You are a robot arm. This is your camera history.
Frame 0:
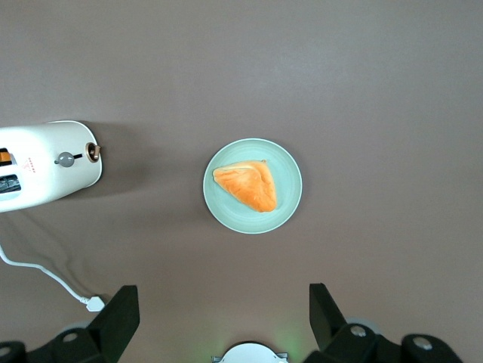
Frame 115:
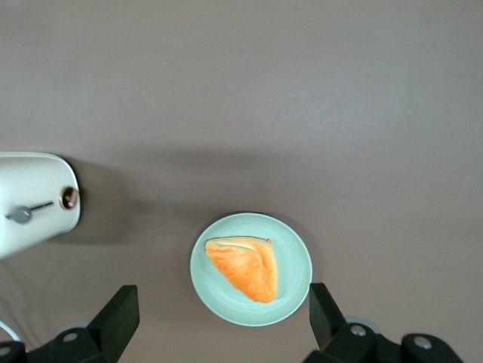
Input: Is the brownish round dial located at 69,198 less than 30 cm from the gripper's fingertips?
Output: nope
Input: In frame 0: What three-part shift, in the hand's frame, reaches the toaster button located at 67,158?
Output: left: 27.0 cm / up: 5.2 cm / forward: 30.5 cm
